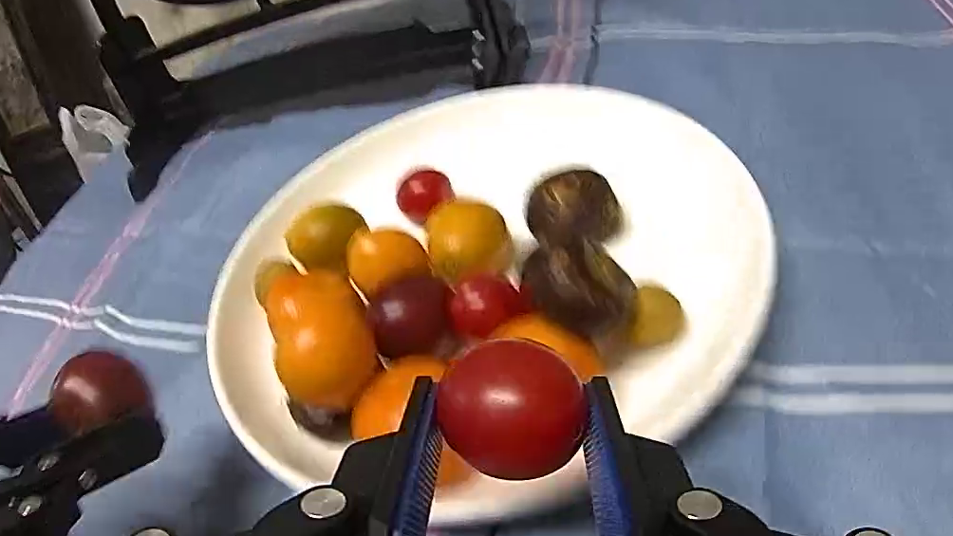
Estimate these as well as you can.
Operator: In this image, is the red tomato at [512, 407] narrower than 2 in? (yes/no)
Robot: Yes.
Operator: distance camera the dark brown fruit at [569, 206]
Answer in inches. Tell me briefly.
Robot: I'd say 10 in.
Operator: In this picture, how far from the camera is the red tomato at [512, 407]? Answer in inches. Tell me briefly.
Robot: Approximately 4 in.
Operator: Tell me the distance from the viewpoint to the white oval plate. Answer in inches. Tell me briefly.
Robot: I'd estimate 10 in.
